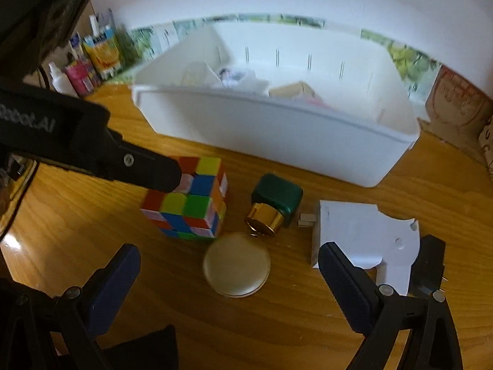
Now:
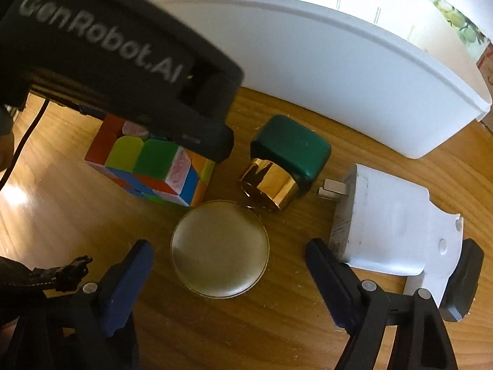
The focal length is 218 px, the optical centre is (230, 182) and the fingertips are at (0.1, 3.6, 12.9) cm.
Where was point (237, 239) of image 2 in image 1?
[246, 256]
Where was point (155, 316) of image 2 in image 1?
[192, 321]
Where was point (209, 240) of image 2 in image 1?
[229, 258]
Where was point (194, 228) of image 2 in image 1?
[217, 252]
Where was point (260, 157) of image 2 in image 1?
[258, 201]
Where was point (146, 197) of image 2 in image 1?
[178, 235]
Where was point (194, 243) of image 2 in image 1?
[217, 262]
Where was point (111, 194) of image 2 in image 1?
[144, 234]
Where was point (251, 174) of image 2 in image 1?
[254, 214]
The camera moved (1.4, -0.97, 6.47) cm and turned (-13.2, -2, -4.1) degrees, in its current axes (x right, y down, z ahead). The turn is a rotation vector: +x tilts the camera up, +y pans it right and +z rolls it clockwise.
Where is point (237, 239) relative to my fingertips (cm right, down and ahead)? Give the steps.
In image 1: (246, 256)
Lens distortion: too large to triangulate
Depth ≈ 11.3 cm
Right of the camera = (x − centre x) × depth / focal length = (237 − 230) × 11.3 / 218 = 0.4 cm
Down from the camera = (y − centre y) × depth / focal length = (239 − 182) × 11.3 / 218 = 3.0 cm
From the fingertips = (right, down, depth) − fingertips = (0.4, 3.0, 11.3) − (0.1, 3.6, 12.9) = (0.3, -0.6, -1.6) cm
Would closing now pinch that exact spot? maybe
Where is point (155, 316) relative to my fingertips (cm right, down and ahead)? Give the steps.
In image 1: (192, 321)
Lens distortion: large, but it has little effect on this depth
With the camera's turn undone = (192, 321) rotated by (13.2, 2, 4.1) degrees = (196, 256)
Shift in y = 256 − 316 = -60 px
Pixels from centre = 256 − 182 = 74 px
Depth = (focal length × move down − pixels from centre × move ahead) / shift = (218 × (-0.97) − 74 × 6.47) / (-60) = (-211.46 − 478.78) / (-60) = -690.24 / (-60) = 11.5 cm
Right of the camera ≈ -4.8 cm
Down from the camera ≈ 8.6 cm
From the fingertips = (right, down, depth) − fingertips = (-4.8, 8.6, 11.5) − (0.1, 3.6, 12.9) = (-4.9, 5.0, -1.4) cm
Would closing now pinch that exact spot? no
